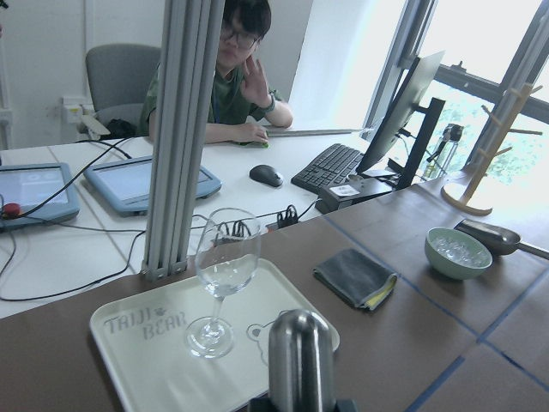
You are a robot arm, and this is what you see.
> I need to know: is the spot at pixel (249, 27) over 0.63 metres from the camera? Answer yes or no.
yes
